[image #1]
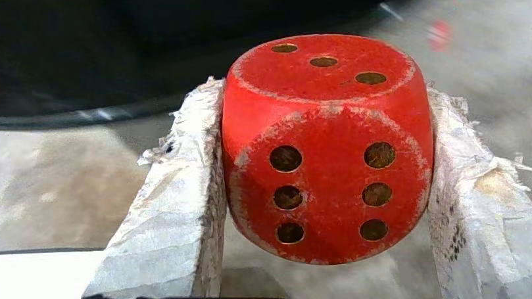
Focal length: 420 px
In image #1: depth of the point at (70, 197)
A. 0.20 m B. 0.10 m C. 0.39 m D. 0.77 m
D
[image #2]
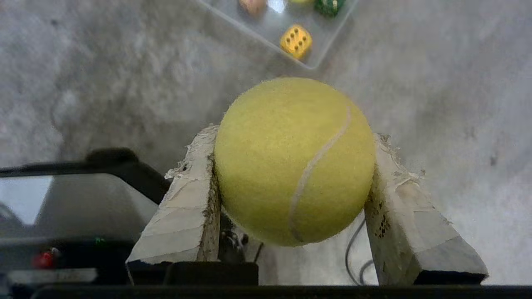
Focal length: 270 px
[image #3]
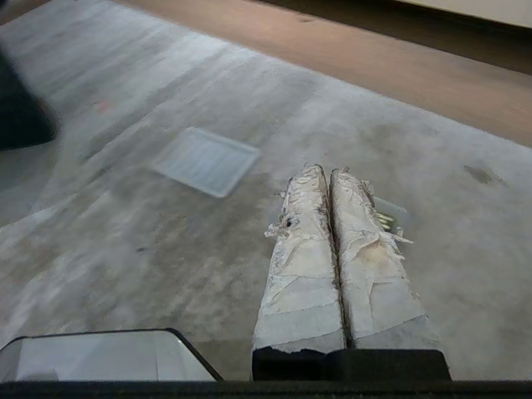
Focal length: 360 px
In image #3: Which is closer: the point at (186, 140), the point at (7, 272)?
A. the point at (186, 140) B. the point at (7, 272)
B
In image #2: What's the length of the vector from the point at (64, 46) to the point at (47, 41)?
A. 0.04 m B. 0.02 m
A
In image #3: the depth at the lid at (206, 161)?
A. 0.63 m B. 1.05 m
B
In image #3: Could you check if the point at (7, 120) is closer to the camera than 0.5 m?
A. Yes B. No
B
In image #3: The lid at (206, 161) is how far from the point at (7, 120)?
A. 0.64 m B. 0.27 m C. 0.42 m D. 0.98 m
A
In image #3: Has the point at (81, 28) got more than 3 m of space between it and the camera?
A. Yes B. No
B
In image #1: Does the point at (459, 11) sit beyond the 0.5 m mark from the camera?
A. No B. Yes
B
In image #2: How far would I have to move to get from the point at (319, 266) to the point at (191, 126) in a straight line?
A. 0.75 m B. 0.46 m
B
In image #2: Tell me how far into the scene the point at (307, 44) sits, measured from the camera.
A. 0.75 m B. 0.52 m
B
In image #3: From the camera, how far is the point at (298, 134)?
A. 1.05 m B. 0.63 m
A
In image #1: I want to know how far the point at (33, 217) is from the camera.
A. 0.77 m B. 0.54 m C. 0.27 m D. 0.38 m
A
